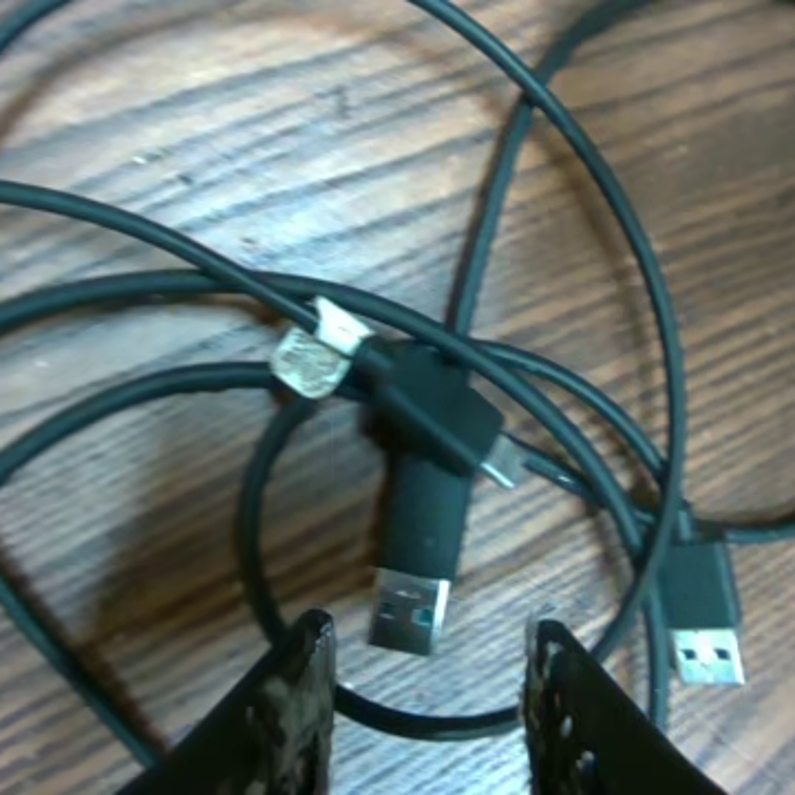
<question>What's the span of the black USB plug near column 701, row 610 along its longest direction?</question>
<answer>1.1 inches.</answer>
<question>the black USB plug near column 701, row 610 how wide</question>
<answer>0.6 inches.</answer>
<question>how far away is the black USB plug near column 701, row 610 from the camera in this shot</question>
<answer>5.3 inches.</answer>
